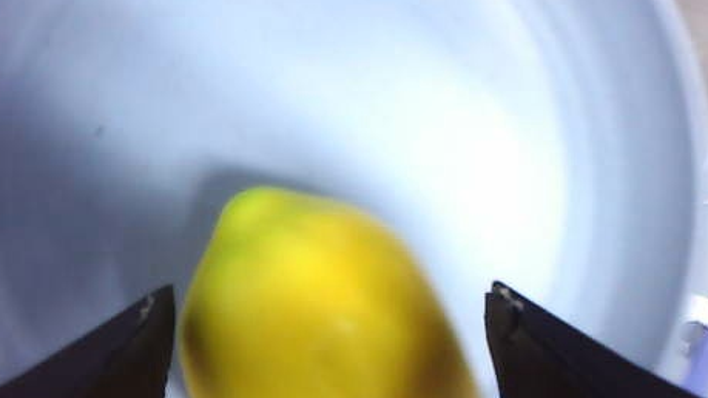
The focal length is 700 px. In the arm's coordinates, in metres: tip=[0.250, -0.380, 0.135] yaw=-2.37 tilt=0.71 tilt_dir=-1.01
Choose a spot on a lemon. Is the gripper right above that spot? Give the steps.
Lemon: pixel (329, 387)
Going straight down, the gripper lands at: (328, 310)
Gap right in the image ~ 0.000 m
Gap up in the image ~ -0.014 m
Image right, in the arm's axes = (cos(yaw), sin(yaw)) = (cos(-2.37), sin(-2.37)) = (-0.717, -0.697)
Image up, in the arm's axes = (-sin(yaw), cos(yaw)) = (0.697, -0.717)
Move = gap right * image right + gap up * image up = 0.000 * (-0.717, -0.697) + (-0.014) * (0.697, -0.717) = (-0.010, 0.010) m
Target = tip + move = (0.250, -0.380) + (-0.010, 0.010) = (0.240, -0.370) m
Distance to move = sqrt((-0.010)**2 + 0.010**2) = 0.014 m
Lined up (within 0.02 m)? 0.014 < 0.02, so yes
